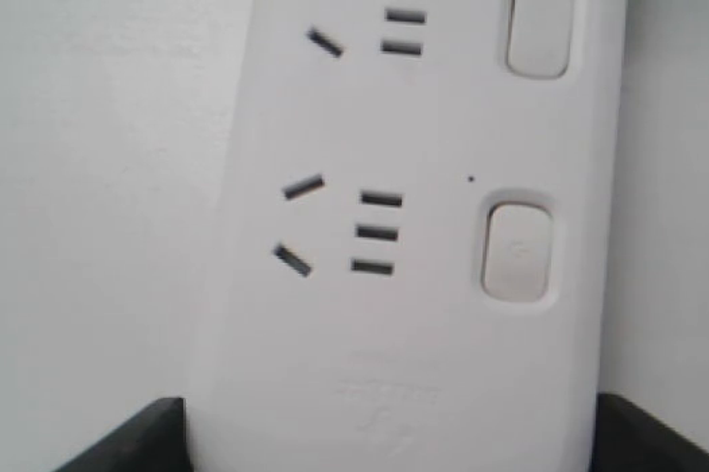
> Work out how far the power strip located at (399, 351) is from the camera's viewpoint. (Unit: centimetres)
About 10.5 cm.
> Could you tell me the side and height adjustment to line the gripper up with the power strip in centimetres?
Right: 0.1 cm, up: 2.6 cm.
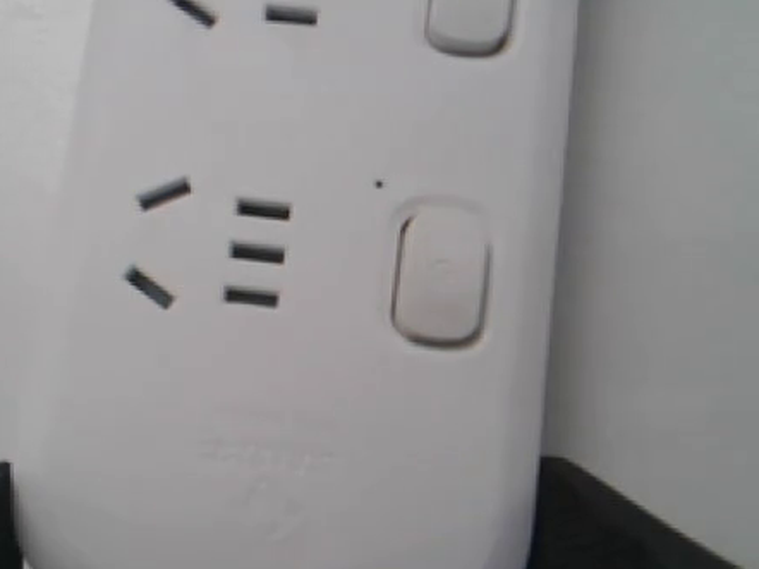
> Work out how far the strip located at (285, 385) is from the camera's viewpoint. (Unit: centimetres)
About 10.6 cm.
> Could you tell me the side and height adjustment to line the gripper up with the strip in centimetres?
Right: 0.1 cm, up: 2.8 cm.
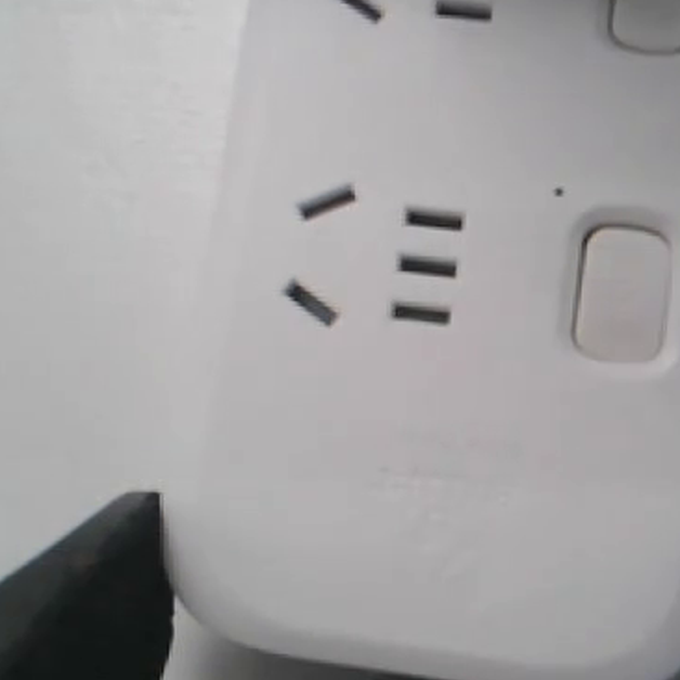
> Work out how far the switches is from the camera's viewpoint. (Unit: centimetres)
About 11.0 cm.
> Could you tell me the side and height adjustment to line the gripper up with the switches in centimetres?
Right: 2.1 cm, up: 3.9 cm.
